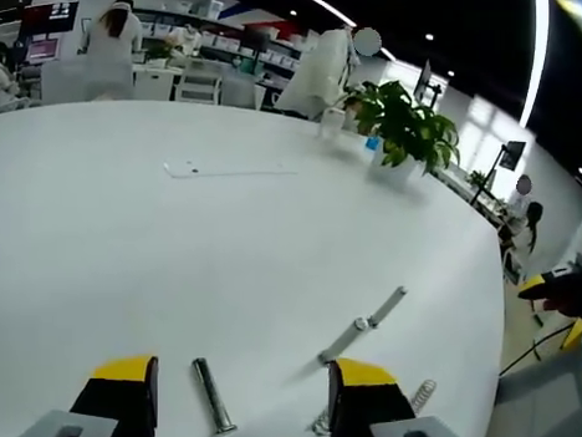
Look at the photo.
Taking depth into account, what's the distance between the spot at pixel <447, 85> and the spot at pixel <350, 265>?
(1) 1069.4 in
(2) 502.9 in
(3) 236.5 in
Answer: (3) 236.5 in
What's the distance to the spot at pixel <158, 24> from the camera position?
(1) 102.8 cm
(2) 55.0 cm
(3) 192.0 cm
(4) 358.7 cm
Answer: (4) 358.7 cm
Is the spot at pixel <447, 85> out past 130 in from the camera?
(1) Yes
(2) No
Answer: (1) Yes
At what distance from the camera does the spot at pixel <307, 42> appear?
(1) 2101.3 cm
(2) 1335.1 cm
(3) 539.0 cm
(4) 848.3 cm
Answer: (3) 539.0 cm
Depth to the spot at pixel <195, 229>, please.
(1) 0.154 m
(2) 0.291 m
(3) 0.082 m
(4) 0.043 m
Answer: (2) 0.291 m
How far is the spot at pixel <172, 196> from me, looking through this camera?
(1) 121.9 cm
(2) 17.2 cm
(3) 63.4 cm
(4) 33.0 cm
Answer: (4) 33.0 cm
